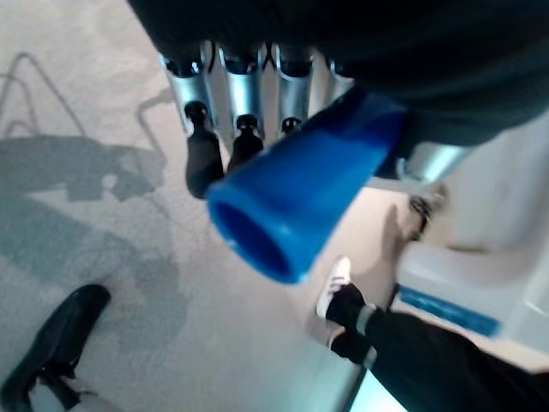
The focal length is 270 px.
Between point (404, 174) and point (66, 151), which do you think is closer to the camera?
point (404, 174)

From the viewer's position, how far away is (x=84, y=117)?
15.88 inches

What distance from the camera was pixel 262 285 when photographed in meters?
0.816

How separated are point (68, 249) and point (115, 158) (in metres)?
0.161

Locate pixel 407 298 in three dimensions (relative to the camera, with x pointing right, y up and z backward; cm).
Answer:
(17.7, -10.8, -37.6)

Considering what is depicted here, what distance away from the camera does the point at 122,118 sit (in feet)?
1.446

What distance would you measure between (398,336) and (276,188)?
98.5 cm

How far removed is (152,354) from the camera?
1.918ft

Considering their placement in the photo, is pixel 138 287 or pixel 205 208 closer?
pixel 138 287

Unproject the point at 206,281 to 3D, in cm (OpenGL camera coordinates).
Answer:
(-17.6, -14.7, -64.7)

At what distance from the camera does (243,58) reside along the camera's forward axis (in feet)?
0.355

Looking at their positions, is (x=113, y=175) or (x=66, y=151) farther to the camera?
(x=113, y=175)

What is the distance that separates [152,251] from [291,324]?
0.652 m

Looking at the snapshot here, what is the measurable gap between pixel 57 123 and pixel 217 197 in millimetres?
446

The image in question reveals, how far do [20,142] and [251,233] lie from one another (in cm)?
44.7

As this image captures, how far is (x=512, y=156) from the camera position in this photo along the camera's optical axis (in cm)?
26.5

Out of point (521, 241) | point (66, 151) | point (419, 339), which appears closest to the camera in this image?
point (521, 241)

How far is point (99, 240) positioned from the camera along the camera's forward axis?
0.455m

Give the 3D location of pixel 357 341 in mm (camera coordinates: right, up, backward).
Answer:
(298, -464, -1038)

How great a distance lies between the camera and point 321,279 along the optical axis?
1090 millimetres

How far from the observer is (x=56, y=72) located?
0.368 m

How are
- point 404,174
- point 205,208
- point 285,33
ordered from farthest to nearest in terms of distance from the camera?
point 205,208 > point 404,174 > point 285,33

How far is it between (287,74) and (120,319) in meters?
0.566
